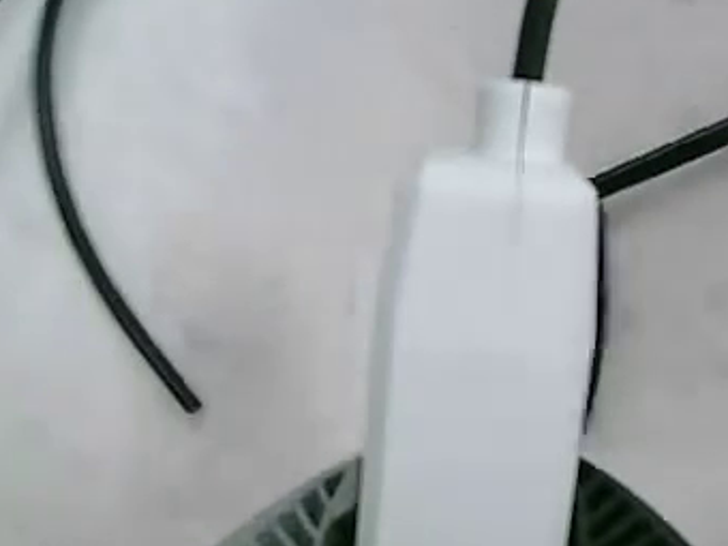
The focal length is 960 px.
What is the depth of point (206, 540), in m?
0.207
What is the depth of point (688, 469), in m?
0.189
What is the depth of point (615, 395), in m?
0.192
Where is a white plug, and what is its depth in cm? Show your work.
Position in the image: (484, 341)
Endpoints: (376, 350), (586, 374)
Span in pixels = √((586 − 376)² + (374 − 350)²) = 211 px
Actual span ≈ 2.3 cm
Depth = focal length × actual span ÷ span in pixels = 960 × 2.3 ÷ 211 = 10.5 cm
